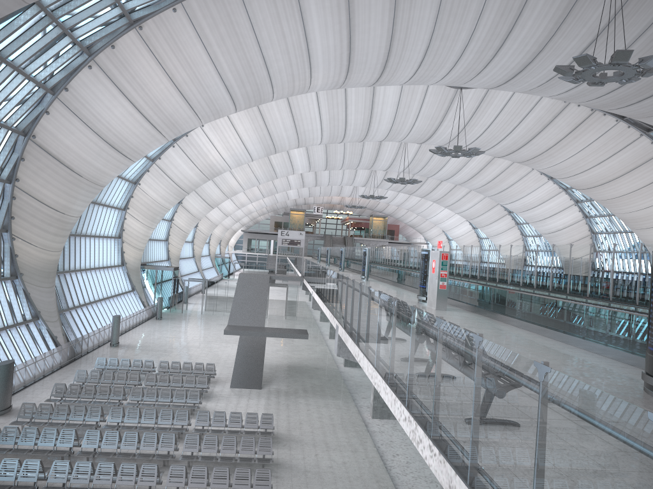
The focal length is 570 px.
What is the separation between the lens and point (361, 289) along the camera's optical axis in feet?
31.2

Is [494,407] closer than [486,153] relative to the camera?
Yes

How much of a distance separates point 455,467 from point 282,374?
25695mm

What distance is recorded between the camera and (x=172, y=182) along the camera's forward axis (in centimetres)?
4507

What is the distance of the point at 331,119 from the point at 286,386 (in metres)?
24.6

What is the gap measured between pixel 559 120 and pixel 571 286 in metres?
33.2

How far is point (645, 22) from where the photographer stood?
85.3 feet

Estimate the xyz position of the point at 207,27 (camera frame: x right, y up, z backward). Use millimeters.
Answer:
(-5064, 9273, -24081)

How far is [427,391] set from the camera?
5121 mm

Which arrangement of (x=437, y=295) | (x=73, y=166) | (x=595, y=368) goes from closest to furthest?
(x=595, y=368) → (x=437, y=295) → (x=73, y=166)

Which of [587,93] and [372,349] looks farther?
[587,93]

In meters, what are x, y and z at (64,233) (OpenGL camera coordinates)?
(-13.68, 0.55, -29.55)

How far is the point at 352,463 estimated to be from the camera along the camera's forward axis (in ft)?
57.6

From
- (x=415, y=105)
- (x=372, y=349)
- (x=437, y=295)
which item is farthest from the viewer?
(x=415, y=105)

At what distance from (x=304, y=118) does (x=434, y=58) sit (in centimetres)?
1662

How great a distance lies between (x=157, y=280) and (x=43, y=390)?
28167 mm

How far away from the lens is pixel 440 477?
4.62 m

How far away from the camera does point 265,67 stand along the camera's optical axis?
89.4 ft

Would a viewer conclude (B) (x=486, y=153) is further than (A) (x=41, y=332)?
Yes

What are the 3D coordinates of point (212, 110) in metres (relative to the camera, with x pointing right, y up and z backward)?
(-5.96, 6.99, -29.46)

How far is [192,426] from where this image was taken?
20.0 metres

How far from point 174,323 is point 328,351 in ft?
47.2

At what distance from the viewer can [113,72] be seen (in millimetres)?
24357
